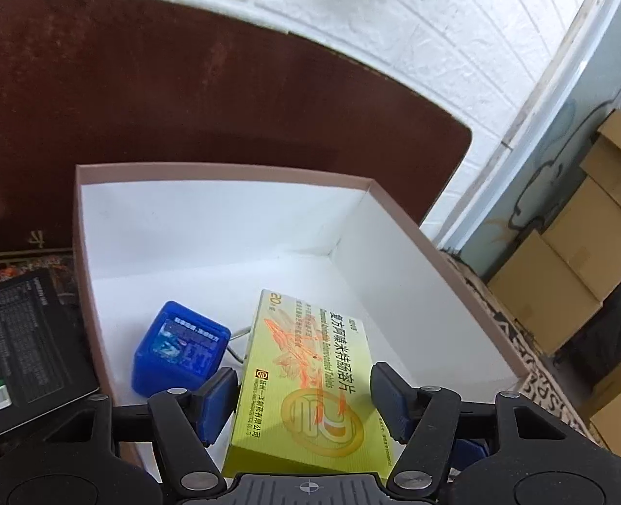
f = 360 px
Between the surface at <357, 91> and the surface at <371, 333>, which is nearer the lens? Use a full sentence.

Measured from the camera, the closer of the surface at <371, 333> and the surface at <357, 91> is the surface at <357, 91>.

how far apart the surface at <324, 59> and the surface at <188, 369>
Roughly is fine. Use a full sentence.

A string stretched from the surface at <324, 59> to the surface at <188, 369> would measure 28 centimeters.

What's the range from the camera to the surface at <188, 369>? Roughly is fine. Use a full sentence.

The scene depth at the surface at <188, 369> is 21 centimeters.

The surface at <324, 59> closer than 70 centimeters to the lens?

Yes

Find out if the surface at <100, 470> is farther than 4 centimeters from the camera

Yes

Distance of the surface at <100, 470> relative to the surface at <354, 27>? Roughly is fine. Use a full sentence.

The straight-line distance between the surface at <354, 27> and the surface at <100, 470> is 40 centimeters.

